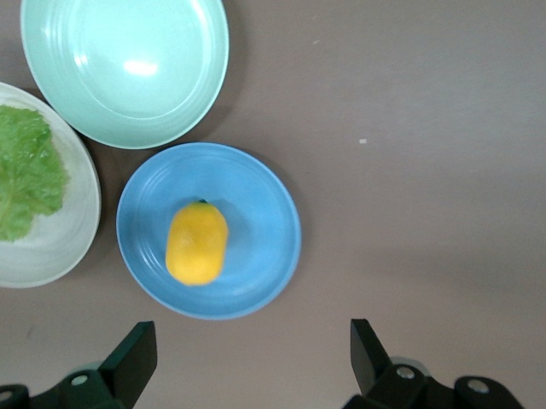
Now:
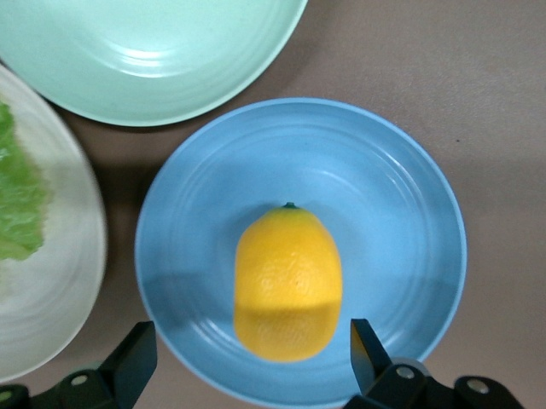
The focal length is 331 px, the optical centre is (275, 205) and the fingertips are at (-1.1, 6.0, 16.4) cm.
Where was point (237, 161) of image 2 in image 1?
[179, 171]
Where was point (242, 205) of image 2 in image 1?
[181, 196]
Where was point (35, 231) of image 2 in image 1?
[58, 199]
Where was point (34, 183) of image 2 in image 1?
[61, 172]
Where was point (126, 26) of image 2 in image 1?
[121, 89]
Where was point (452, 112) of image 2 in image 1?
[304, 156]
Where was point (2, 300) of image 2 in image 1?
[33, 239]
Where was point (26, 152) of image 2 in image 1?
[57, 153]
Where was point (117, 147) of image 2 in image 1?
[111, 156]
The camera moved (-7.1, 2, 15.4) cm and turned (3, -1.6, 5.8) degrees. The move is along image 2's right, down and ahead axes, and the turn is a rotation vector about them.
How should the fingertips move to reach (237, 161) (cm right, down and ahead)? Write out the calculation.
In image 1: (179, 171)
Lens distortion: small
Without the rotation = (179, 171) rotated by (-3, 1.6, -5.8) degrees = (187, 198)
Shift in x = 187 - 237 = -50 px
Pixels from centre = 187 - 275 = -88 px
Depth = (focal length * move right - pixels from centre * move ahead) / shift = (331 * (-7.1) - (-88) * 15.4) / (-50) = (-2350.1 - (-1355.2)) / (-50) = -994.9 / (-50) = 19.9 cm
Right of the camera = (x - centre x) * depth / focal length = (237 - 275) * 19.9 / 331 = -2.3 cm
Down from the camera = (y - centre y) * depth / focal length = (161 - 205) * 19.9 / 331 = -2.6 cm
Offset = (right, down, depth) - fingertips = (-2.3, -2.6, 19.9) - (-1.1, 6.0, 16.4) = (-1.2, -8.6, 3.5) cm
Between the fingers? no
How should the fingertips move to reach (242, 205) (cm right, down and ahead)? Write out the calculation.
In image 1: (181, 196)
Lens distortion: small
Without the rotation = (181, 196) rotated by (-3, 1.6, -5.8) degrees = (191, 222)
Shift in x = 191 - 242 = -51 px
Pixels from centre = 191 - 275 = -84 px
Depth = (focal length * move right - pixels from centre * move ahead) / shift = (331 * (-7.1) - (-84) * 15.4) / (-51) = (-2350.1 - (-1293.6)) / (-51) = -1056.5 / (-51) = 20.7 cm
Right of the camera = (x - centre x) * depth / focal length = (242 - 275) * 20.7 / 331 = -2.1 cm
Down from the camera = (y - centre y) * depth / focal length = (205 - 205) * 20.7 / 331 = 0.0 cm
Offset = (right, down, depth) - fingertips = (-2.1, 0.0, 20.7) - (-1.1, 6.0, 16.4) = (-1.0, -6.0, 4.3) cm
Between the fingers? no
